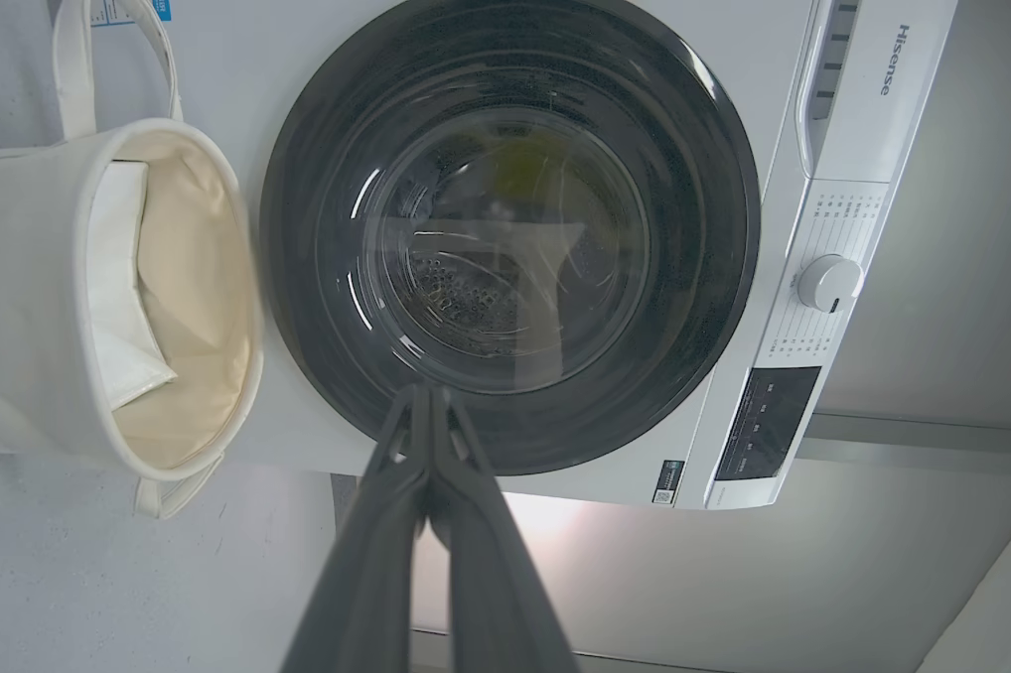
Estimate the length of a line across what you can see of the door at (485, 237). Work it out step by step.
Physical size ≈ 47.2 cm
Edge pixels: (261, 237), (758, 237)
Apparent size = 758 − 261 = 497 px
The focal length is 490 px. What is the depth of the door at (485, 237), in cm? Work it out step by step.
Depth = focal length × physical size / apparent size = 490 × 47.2 / 497 = 46.5 cm
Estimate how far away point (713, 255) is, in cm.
45.5
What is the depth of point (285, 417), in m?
0.639
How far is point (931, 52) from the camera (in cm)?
38.8
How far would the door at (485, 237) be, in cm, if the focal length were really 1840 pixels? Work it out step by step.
Depth = focal length × physical size / apparent size = 1840 × 47.2 / 497 = 174.7 cm
